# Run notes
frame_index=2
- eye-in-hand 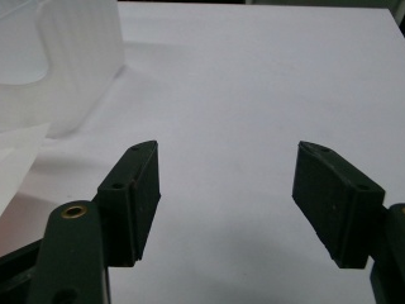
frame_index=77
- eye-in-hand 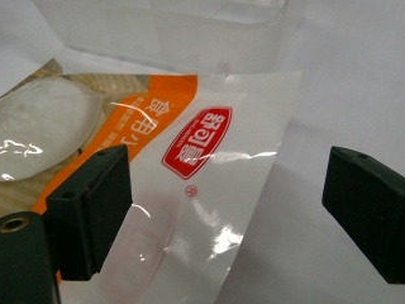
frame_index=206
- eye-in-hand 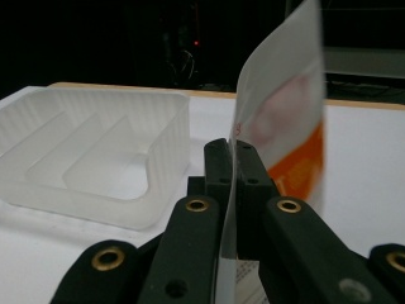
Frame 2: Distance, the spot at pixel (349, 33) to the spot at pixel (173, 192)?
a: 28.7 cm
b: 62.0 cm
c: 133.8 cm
a: 28.7 cm
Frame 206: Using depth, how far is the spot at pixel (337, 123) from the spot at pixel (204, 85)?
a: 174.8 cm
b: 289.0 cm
a: 174.8 cm
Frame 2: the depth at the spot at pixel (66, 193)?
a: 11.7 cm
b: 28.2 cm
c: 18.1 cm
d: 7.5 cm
c: 18.1 cm
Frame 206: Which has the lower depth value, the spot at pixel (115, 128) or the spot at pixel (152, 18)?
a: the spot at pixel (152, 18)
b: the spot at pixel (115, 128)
b: the spot at pixel (115, 128)
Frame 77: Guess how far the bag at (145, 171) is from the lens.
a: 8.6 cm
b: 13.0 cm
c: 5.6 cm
b: 13.0 cm
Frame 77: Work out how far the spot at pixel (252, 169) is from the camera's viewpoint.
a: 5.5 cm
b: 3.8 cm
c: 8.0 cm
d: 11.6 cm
d: 11.6 cm
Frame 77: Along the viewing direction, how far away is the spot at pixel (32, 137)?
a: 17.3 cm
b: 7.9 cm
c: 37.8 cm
a: 17.3 cm
